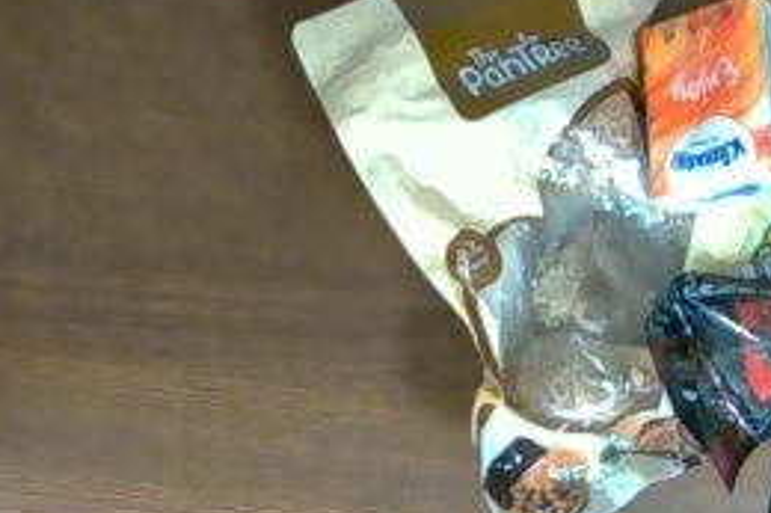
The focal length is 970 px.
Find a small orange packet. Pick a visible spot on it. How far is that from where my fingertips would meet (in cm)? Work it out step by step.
Where the fingertips would meet: pixel (297, 479), depth ~ 9.5 cm
Small orange packet: pixel (725, 155), depth ~ 35.1 cm
Forward = object depth - fingertip depth = 35.1 - 9.5 = 25.6 cm
Right of the fingertips ~ 15.4 cm
Down from the fingertips ~ -2.7 cm
Total distance = sqrt(forward**2 + right**2 + down**2) = sqrt(25.6**2 + 15.4**2 + (-2.7)**2) = 30.0 cm
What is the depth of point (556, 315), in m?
0.366
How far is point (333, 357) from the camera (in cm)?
39.2
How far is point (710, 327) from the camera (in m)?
0.353
